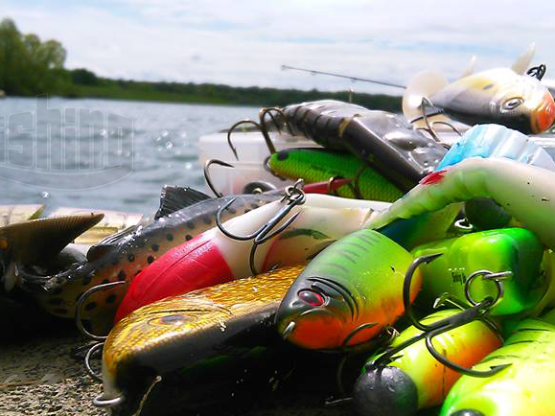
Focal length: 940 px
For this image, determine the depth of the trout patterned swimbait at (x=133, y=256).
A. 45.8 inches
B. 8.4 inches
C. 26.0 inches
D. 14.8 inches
D. 14.8 inches

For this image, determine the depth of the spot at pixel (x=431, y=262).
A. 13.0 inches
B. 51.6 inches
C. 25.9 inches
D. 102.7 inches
A. 13.0 inches

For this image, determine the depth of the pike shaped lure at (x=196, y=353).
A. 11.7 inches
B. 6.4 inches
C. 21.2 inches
A. 11.7 inches

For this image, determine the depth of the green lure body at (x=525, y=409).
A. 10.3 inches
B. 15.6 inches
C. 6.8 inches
A. 10.3 inches

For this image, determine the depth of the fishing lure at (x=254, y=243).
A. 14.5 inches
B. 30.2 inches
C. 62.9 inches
A. 14.5 inches

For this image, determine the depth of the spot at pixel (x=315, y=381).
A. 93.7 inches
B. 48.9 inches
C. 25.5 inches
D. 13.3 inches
D. 13.3 inches

